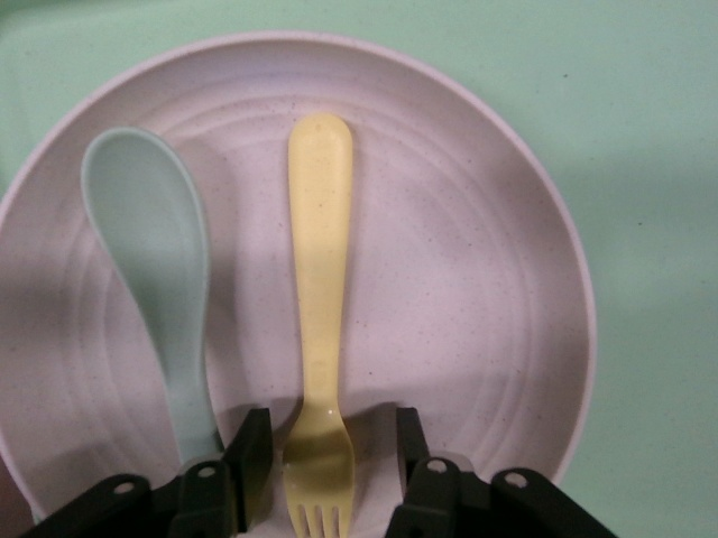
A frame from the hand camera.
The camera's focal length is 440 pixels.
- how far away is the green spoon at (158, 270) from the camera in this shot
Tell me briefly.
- The green spoon at (158, 270) lies at roughly 142 mm from the camera.
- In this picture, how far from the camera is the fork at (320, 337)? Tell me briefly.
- The fork at (320, 337) lies at roughly 152 mm from the camera.
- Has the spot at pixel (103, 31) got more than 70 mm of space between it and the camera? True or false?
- True.
